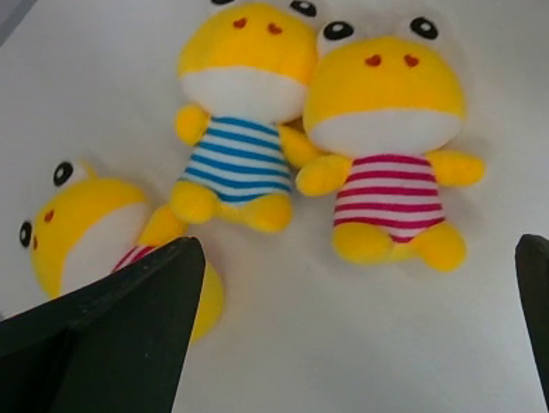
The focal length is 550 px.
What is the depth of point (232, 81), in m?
0.42
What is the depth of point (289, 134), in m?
0.45
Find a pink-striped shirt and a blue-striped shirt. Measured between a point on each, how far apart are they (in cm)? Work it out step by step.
Pink-striped shirt: at (389, 192), depth ≈ 39.6 cm
Blue-striped shirt: at (238, 161), depth ≈ 42.9 cm
Difference across the image ≈ 11.7 cm
Depth difference = 42.9 − 39.6 = 3.3 cm
Total distance = √(difference across the image² + depth difference²) = √(11.7² + 3.3²) = 12.2 cm
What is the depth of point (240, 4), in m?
0.44
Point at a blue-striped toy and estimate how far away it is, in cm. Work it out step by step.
Position in the image: (248, 62)
Opposite edges: (240, 221), (253, 2)
Size in pixels = √((253 − 240)² + (221 − 2)²) = 219 px
Real size ≈ 17.1 cm
Depth = focal length × real size ÷ size in pixels = 550 × 17.1 ÷ 219 = 42.9 cm
